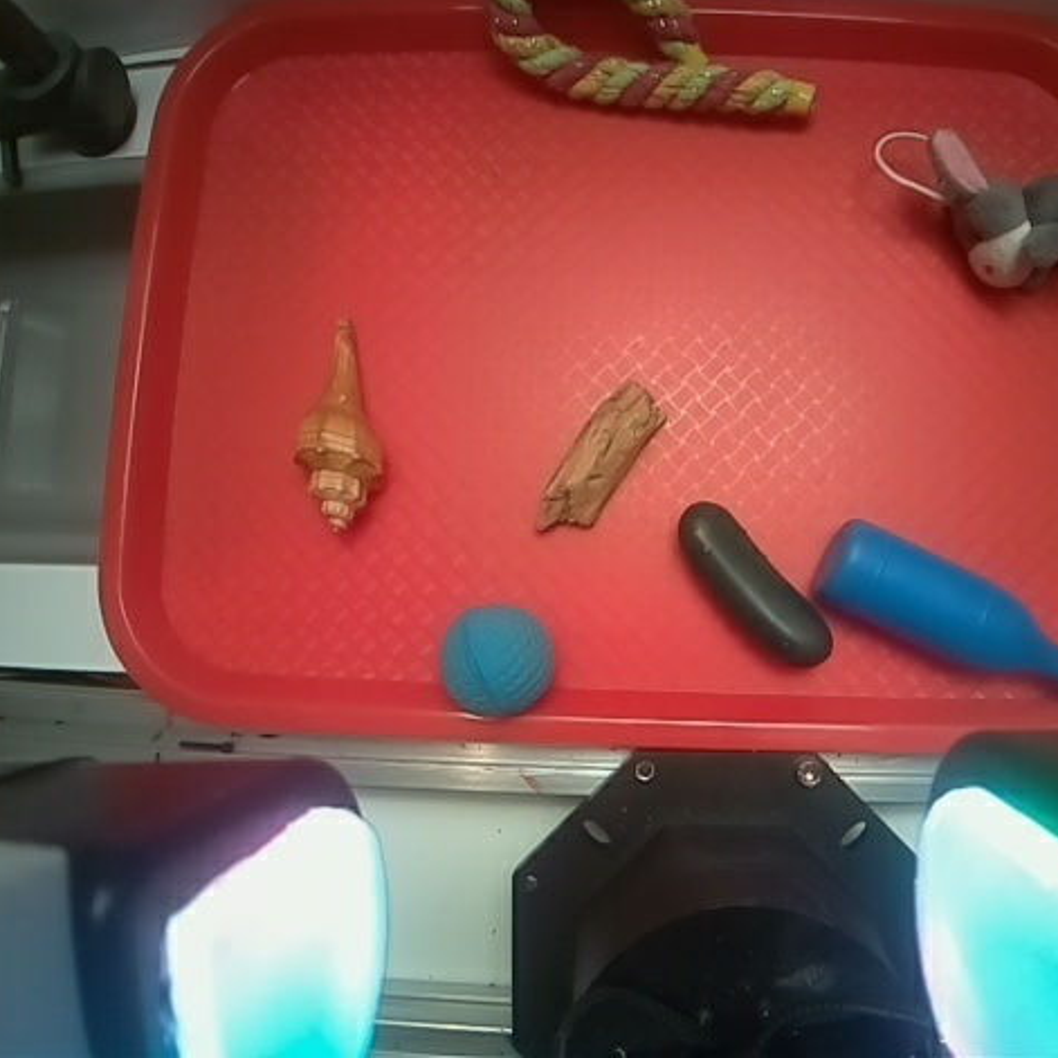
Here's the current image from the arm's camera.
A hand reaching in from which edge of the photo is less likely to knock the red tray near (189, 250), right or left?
Right.

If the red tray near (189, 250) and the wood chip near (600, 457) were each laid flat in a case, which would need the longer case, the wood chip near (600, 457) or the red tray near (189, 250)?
The red tray.

